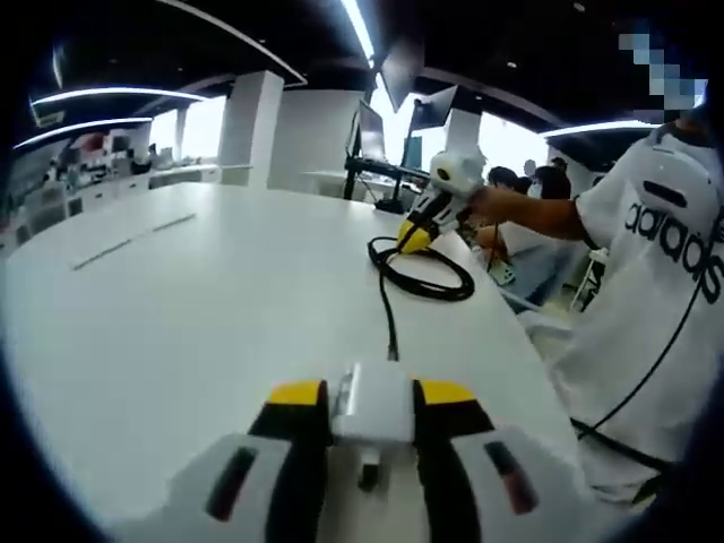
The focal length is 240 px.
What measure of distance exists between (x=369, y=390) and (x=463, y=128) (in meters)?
5.165

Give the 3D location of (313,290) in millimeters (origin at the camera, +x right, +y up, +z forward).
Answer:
(-52, -20, 233)

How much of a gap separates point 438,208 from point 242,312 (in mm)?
320

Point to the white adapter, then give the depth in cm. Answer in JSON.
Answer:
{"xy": [375, 408], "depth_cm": 8.3}

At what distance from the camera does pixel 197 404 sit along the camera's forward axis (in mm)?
94

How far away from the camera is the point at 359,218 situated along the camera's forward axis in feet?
1.821

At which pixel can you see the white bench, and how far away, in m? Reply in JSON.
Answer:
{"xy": [170, 317], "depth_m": 0.147}

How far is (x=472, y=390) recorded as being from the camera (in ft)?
0.465

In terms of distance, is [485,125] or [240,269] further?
[485,125]

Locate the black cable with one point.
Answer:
(417, 272)

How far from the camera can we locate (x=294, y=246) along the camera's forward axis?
33.2 centimetres

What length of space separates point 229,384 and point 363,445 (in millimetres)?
93

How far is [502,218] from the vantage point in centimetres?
35.8

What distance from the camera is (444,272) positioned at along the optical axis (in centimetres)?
33.6

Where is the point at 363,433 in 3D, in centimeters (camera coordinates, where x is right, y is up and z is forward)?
(-0.1, -6.0, 7.3)

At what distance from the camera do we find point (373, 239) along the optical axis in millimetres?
416

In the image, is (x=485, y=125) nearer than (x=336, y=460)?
No

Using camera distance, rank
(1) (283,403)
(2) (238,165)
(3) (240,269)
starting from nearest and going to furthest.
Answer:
(1) (283,403) → (3) (240,269) → (2) (238,165)

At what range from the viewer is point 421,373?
0.507 ft

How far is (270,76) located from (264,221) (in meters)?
4.600
